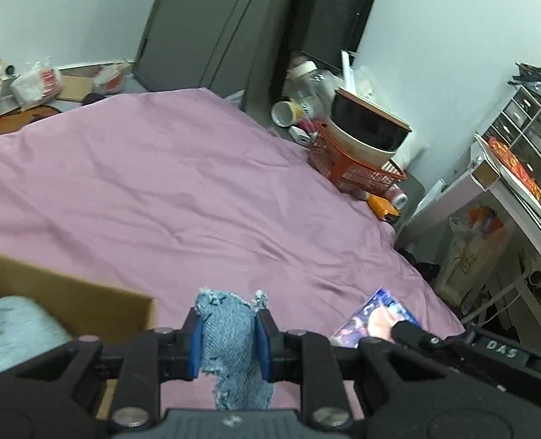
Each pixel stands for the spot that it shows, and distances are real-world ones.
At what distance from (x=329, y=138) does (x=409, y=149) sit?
15.50 inches

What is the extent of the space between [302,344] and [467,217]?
0.90 meters

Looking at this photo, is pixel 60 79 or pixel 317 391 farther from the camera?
pixel 60 79

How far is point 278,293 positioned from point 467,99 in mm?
809

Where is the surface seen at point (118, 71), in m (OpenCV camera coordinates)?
(-0.639, -0.657, 1.287)

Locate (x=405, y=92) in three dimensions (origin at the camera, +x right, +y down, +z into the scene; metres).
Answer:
(0.404, -0.372, 0.903)

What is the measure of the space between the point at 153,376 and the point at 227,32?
1.33 m

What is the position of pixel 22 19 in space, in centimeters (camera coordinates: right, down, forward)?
(-85.8, -74.6, 83.0)

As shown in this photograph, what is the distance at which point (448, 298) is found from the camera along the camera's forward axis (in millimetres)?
829

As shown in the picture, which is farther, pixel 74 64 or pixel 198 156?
pixel 74 64

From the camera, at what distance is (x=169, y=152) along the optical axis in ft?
1.53

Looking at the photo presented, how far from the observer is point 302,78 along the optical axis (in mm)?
723

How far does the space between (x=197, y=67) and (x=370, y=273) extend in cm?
116.0

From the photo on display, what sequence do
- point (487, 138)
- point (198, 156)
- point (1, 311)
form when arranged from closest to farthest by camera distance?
point (1, 311)
point (198, 156)
point (487, 138)

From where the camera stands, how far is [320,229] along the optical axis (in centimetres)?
51.0

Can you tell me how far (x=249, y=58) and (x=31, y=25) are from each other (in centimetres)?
84.5

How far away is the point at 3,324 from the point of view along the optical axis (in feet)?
0.55

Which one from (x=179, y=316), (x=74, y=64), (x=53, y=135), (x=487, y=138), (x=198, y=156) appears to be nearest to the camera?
(x=179, y=316)

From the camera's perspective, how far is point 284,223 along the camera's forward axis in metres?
0.48

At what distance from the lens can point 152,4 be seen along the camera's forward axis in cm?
127.3

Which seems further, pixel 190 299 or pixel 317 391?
pixel 190 299

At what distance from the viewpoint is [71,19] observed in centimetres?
101.0

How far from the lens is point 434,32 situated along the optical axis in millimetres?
786
